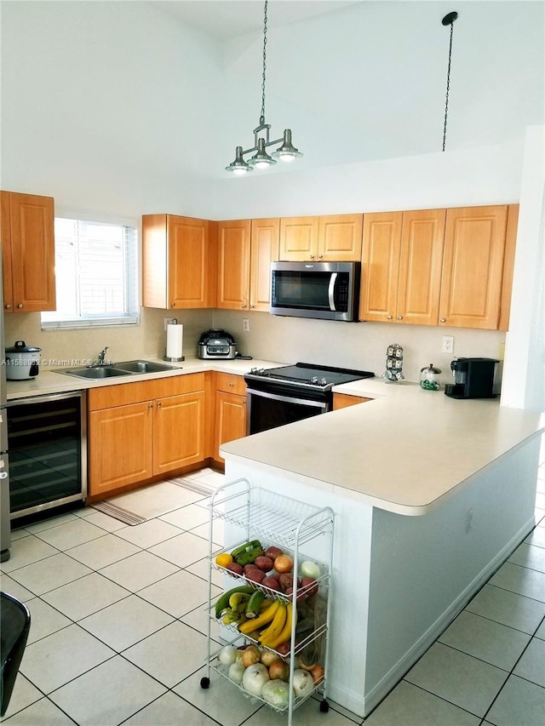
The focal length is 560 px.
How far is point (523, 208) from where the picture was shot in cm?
319

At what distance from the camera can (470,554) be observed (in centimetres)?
285

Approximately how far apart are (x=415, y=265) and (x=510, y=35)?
5.44 feet

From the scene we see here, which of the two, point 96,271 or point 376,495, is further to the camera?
point 96,271

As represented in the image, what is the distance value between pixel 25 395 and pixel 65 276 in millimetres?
1165

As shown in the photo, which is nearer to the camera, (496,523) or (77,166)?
(496,523)

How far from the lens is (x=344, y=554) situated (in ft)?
6.75

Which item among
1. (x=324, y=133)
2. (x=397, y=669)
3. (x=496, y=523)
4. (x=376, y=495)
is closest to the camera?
(x=376, y=495)

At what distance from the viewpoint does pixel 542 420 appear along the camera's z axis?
3.06 metres

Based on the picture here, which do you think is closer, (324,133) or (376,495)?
(376,495)

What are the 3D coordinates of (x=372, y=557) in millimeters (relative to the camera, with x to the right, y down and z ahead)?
(356, 694, 2000)

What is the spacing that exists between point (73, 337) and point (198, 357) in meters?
1.16

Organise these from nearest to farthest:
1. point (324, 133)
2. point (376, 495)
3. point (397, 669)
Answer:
point (376, 495) → point (397, 669) → point (324, 133)

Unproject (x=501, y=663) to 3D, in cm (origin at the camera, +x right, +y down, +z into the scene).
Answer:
(98, 128, 240)

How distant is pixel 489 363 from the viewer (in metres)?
3.54

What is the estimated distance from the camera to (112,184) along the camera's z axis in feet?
14.3

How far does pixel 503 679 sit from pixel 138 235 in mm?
3883

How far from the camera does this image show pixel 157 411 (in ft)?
13.9

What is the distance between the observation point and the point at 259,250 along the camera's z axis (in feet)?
15.1

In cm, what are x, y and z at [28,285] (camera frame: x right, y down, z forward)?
(-156, -49, 359)

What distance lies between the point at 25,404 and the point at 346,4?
140 inches

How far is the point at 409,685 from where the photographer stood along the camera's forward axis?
224cm

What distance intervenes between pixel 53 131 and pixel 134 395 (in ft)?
6.27
